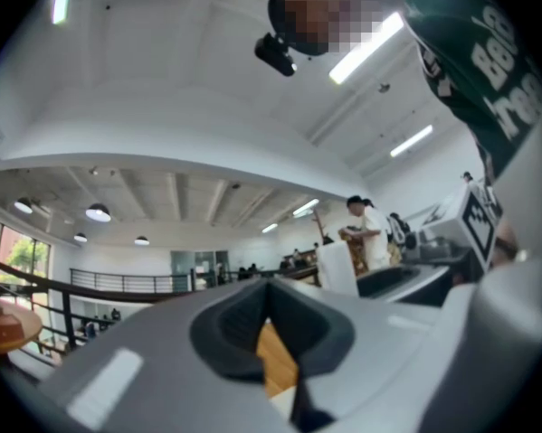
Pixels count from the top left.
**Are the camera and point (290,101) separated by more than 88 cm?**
Yep.

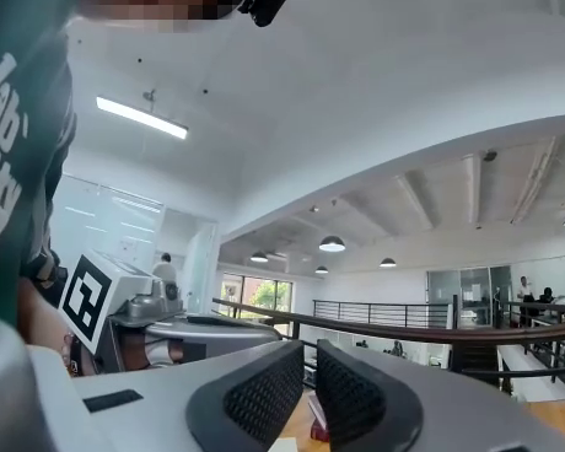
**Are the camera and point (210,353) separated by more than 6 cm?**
Yep.

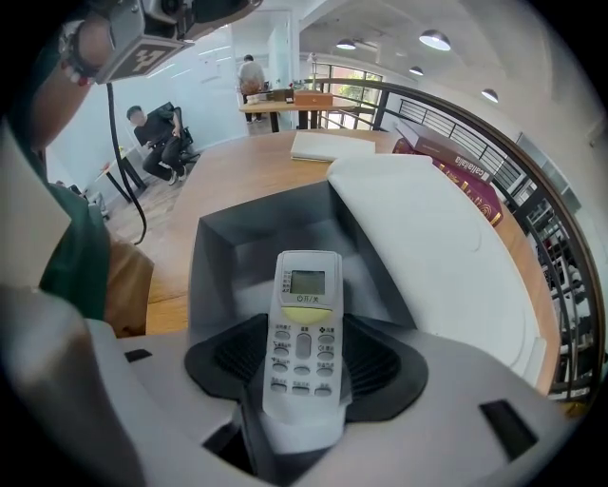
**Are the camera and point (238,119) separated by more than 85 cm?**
Yep.

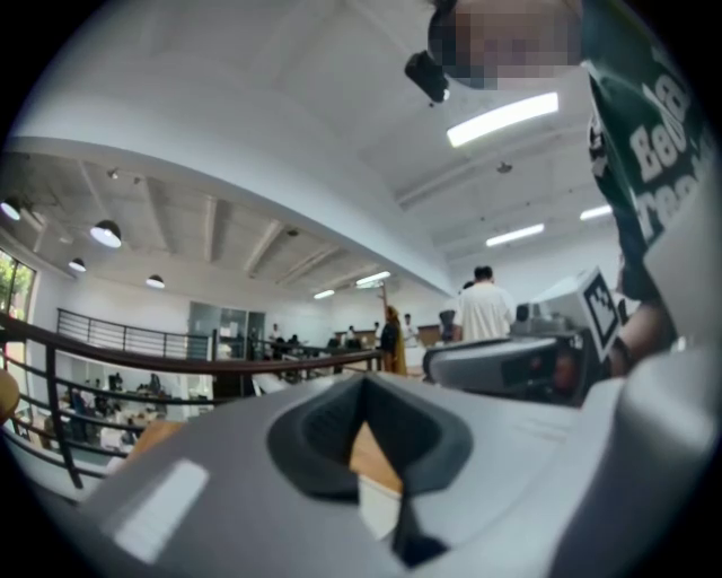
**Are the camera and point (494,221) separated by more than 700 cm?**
Nope.

